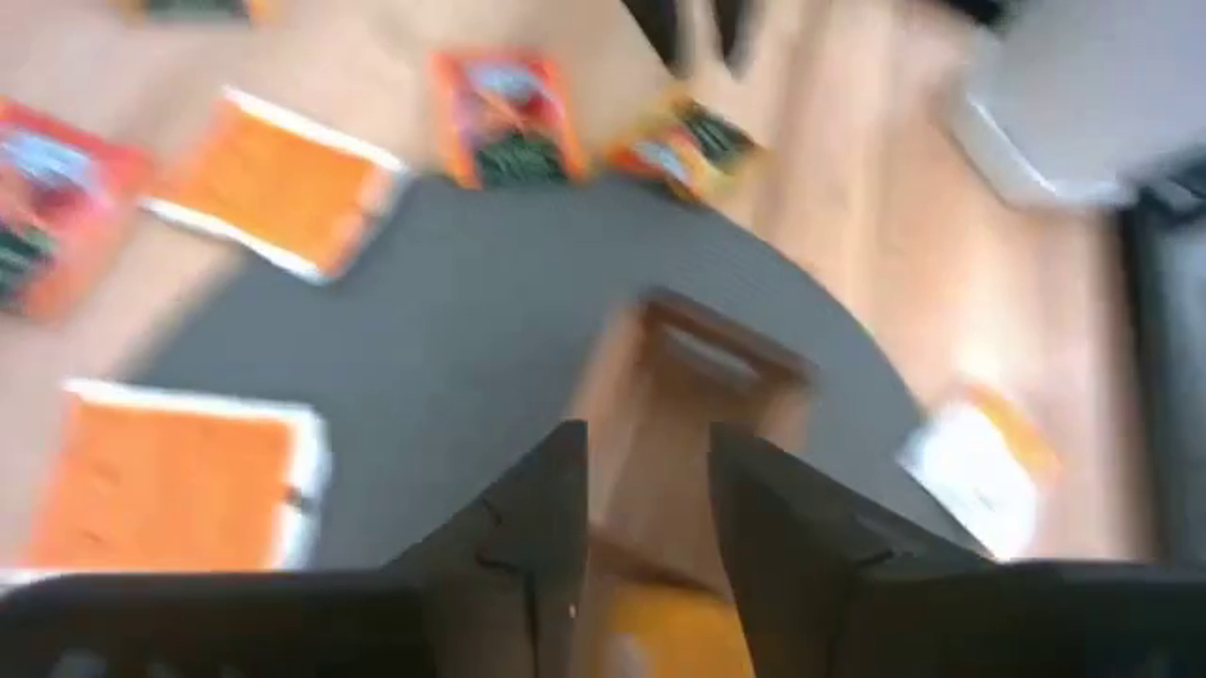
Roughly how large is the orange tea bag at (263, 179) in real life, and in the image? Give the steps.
True size ≈ 7.7 cm
Edge pixels: (196, 151), (375, 227)
Size in pixels = √((375 - 196)² + (227 - 151)²) = 194 px
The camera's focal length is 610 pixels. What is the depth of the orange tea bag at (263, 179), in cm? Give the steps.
Distance = focal length × true size / size in pixels = 610 × 7.7 / 194 = 24.2 cm
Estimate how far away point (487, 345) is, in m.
0.256
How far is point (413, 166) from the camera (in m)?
0.274
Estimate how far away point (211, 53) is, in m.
0.267
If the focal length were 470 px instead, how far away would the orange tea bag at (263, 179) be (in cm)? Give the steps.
Distance = focal length × true size / size in pixels = 470 × 7.7 / 194 = 18.7 cm
